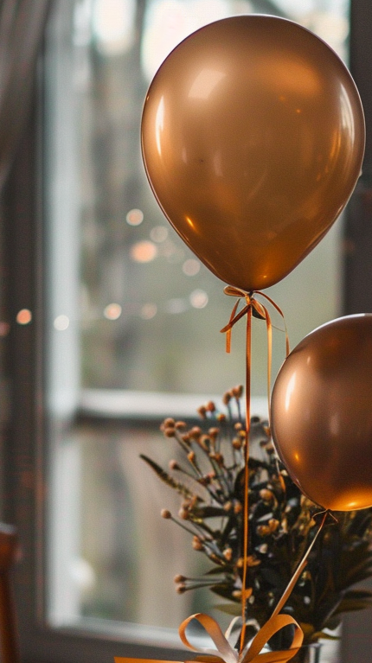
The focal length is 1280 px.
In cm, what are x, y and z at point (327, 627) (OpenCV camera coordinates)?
(16, 33, 141)

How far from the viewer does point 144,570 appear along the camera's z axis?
3.12 meters

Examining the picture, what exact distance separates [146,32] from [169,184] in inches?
78.3

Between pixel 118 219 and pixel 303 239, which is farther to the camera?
pixel 118 219

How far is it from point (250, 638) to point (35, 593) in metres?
1.90

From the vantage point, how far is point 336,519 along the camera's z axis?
125 centimetres

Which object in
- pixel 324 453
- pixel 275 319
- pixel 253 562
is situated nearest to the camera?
pixel 324 453

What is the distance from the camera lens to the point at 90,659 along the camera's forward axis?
10.3 ft

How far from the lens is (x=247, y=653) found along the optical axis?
114 cm

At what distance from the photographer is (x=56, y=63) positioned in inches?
128

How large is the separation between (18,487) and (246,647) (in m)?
2.02

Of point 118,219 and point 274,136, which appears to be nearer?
point 274,136

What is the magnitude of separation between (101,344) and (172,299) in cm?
24

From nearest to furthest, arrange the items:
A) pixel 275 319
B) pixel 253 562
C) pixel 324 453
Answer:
pixel 324 453 → pixel 253 562 → pixel 275 319

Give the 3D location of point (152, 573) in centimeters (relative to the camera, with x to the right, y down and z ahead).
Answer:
(-8, 59, 311)

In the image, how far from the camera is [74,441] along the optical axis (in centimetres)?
322

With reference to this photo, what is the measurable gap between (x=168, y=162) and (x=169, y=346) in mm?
1899

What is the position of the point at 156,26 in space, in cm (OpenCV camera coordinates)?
(-7, -72, 309)

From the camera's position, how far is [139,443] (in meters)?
3.14

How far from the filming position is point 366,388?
1.11 metres

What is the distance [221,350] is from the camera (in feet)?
9.91

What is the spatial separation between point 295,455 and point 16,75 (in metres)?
2.08
